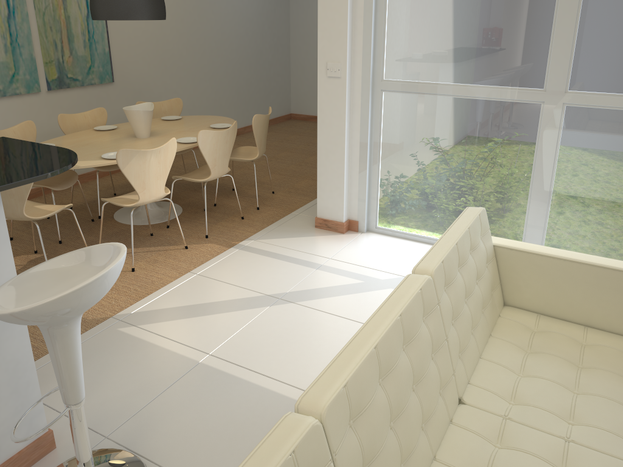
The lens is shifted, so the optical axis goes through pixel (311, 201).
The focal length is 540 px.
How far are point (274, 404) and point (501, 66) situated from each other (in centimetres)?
265

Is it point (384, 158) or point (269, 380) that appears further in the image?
point (384, 158)

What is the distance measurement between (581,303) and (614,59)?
5.88ft

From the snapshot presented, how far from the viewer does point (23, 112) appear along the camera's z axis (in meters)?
5.19

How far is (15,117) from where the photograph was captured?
513 cm

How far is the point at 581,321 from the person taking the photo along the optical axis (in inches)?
94.7

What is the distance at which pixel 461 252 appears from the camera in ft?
6.94

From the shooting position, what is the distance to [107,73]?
19.5 ft

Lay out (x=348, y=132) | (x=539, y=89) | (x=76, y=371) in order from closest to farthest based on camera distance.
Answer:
(x=76, y=371), (x=539, y=89), (x=348, y=132)

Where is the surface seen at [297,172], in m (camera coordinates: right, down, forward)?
(-0.16, -0.33, 6.28)

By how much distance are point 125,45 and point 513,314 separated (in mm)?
5252

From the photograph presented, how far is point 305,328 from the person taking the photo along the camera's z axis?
3.18 m

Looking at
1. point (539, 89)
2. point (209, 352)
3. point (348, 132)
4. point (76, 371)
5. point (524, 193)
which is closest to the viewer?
point (76, 371)

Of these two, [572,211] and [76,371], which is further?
[572,211]

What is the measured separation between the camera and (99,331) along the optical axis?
3.16 m

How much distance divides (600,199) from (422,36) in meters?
1.67

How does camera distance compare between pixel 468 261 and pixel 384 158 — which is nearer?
pixel 468 261

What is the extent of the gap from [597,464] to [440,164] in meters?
2.69

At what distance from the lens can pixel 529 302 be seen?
8.20 ft

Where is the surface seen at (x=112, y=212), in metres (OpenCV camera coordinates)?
(-1.86, 0.10, 5.04)

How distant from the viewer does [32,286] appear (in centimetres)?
181

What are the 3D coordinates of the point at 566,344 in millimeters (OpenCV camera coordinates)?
(1073, 600, 2264)

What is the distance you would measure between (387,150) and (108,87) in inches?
135
